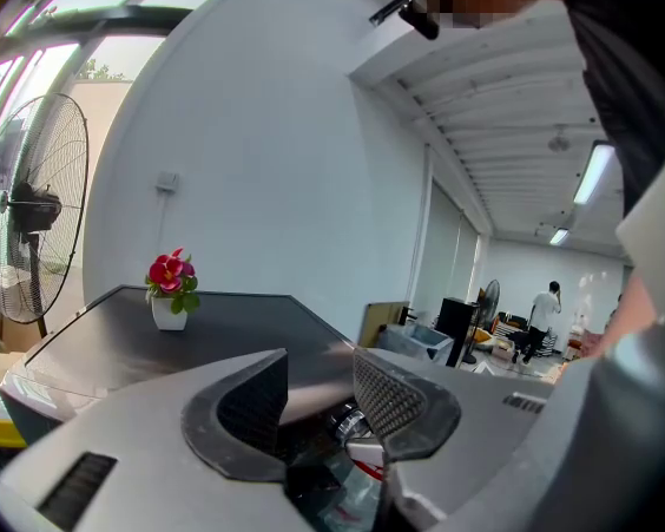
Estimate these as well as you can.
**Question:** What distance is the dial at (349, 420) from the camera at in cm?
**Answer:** 21.1 cm.

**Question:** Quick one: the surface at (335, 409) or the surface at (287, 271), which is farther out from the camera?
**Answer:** The surface at (287, 271).

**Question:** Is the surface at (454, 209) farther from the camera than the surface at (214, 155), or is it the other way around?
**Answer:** The surface at (454, 209).

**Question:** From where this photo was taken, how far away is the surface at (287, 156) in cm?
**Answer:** 83.5 cm.

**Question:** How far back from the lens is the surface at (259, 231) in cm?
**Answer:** 83.0 cm.

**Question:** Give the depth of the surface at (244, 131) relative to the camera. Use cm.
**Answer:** 68.5 cm.

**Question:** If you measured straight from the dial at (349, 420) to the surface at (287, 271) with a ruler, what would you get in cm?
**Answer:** 81.4 cm.

